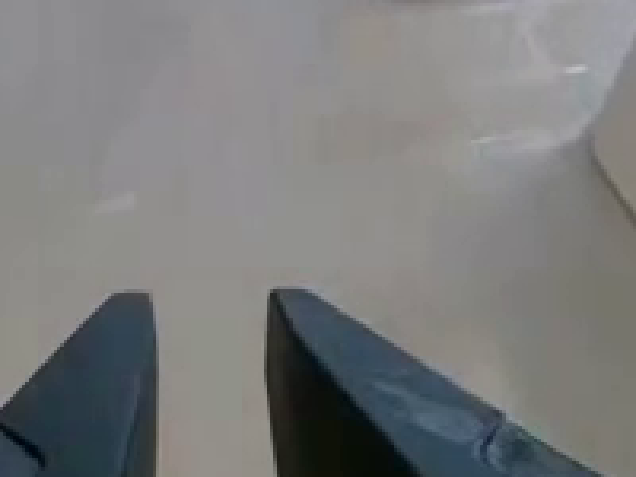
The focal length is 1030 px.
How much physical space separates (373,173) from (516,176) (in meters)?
0.048

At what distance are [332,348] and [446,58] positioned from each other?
11.67 inches

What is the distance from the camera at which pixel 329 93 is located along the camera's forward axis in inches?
13.89

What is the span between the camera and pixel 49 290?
28.5 cm

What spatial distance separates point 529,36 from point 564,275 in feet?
0.339

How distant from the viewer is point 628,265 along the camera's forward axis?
0.343 metres

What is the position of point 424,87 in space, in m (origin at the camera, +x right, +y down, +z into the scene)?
(0.035, -0.052, 0.365)

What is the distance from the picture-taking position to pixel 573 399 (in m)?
0.309

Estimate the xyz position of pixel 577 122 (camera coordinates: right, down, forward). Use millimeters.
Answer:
(87, -40, 374)

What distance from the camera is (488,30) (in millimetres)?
390

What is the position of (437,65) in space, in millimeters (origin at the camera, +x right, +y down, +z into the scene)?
(40, -61, 373)

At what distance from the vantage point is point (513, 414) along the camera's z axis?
0.302 metres

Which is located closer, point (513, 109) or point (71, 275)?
point (71, 275)

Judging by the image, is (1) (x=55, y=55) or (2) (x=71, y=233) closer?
(2) (x=71, y=233)

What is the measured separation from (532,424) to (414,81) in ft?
0.414

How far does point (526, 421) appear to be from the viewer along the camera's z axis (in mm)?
301

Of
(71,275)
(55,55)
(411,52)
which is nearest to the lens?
(71,275)

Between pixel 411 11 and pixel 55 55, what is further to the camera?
pixel 411 11

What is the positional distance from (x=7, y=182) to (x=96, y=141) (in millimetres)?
32

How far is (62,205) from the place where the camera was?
0.301 m

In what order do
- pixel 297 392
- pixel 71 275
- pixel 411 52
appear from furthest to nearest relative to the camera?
pixel 411 52 → pixel 71 275 → pixel 297 392

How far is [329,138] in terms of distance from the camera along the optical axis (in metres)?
0.342

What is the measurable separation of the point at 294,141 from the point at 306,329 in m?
0.243
